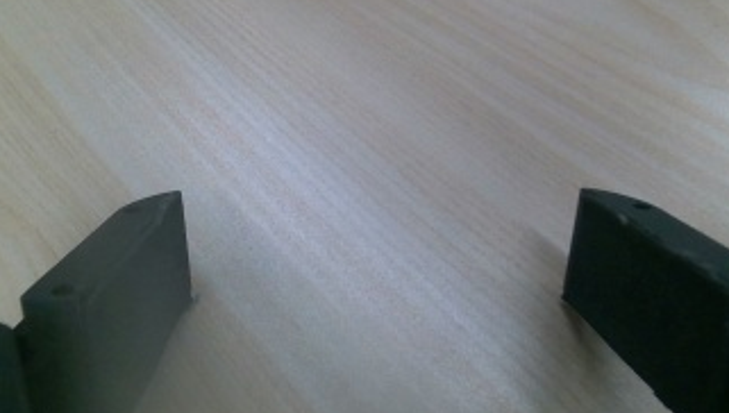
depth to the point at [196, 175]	11.3 centimeters
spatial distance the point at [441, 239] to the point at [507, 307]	1.9 centimeters
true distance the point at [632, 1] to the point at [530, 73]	4.5 centimeters
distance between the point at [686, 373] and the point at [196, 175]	9.8 centimeters
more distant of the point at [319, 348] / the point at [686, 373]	the point at [319, 348]
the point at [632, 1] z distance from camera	14.6 centimeters
